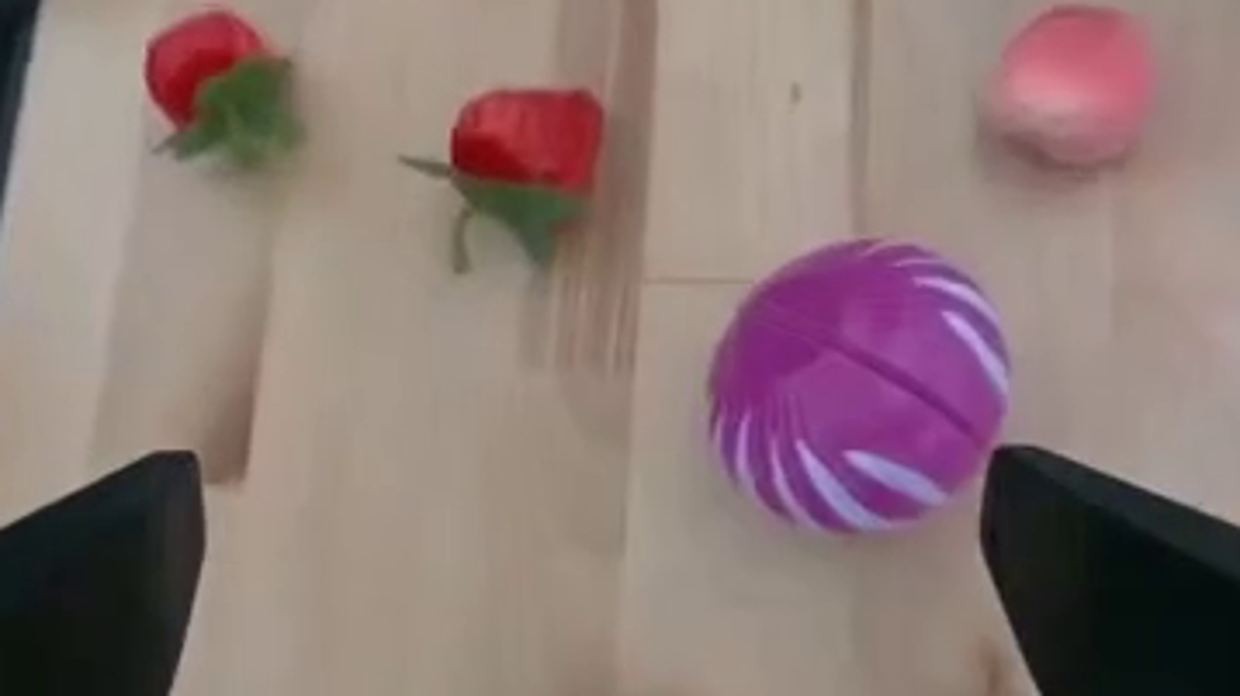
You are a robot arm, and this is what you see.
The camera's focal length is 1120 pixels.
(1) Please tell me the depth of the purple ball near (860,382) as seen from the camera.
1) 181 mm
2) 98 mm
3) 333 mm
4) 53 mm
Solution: 1
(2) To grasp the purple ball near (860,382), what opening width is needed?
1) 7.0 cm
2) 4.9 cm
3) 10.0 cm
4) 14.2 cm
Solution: 2
